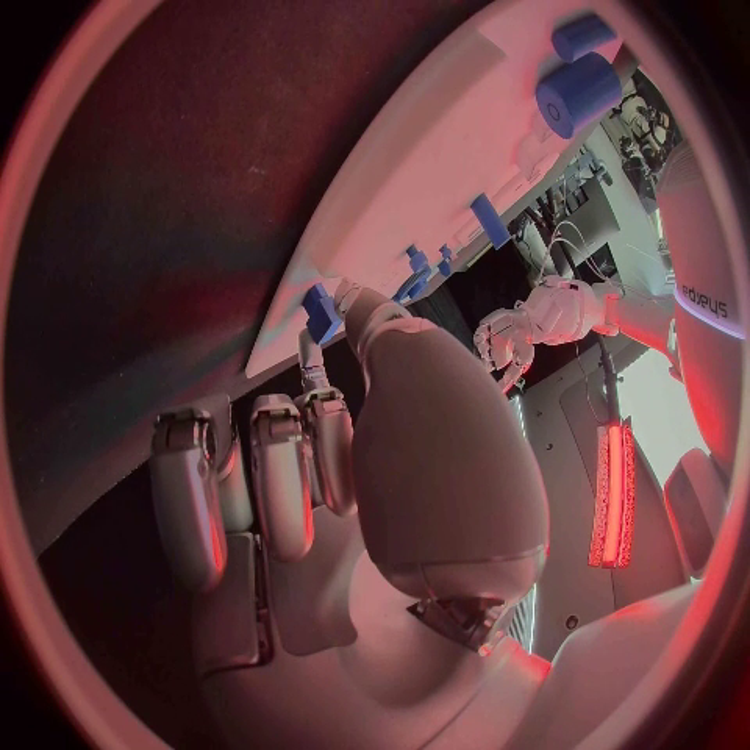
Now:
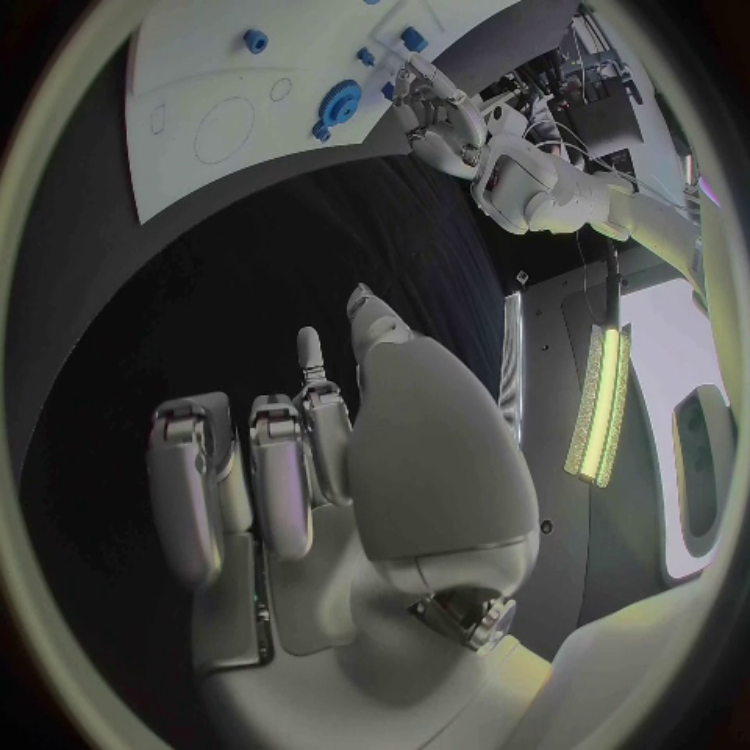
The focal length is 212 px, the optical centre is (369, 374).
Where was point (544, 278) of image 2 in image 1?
[540, 379]
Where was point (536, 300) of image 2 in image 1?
[535, 401]
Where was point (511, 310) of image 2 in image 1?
[512, 416]
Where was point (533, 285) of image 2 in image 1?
[530, 387]
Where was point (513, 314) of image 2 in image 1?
[514, 420]
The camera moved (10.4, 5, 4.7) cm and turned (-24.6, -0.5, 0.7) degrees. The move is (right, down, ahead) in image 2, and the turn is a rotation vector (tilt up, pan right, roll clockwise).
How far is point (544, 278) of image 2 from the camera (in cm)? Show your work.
Match in image 1: (540, 379)
Lens distortion: too large to triangulate
Estimated depth ≈ 245.4 cm
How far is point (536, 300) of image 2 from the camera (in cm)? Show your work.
Match in image 1: (535, 401)
Lens distortion: too large to triangulate
Estimated depth ≈ 230.9 cm
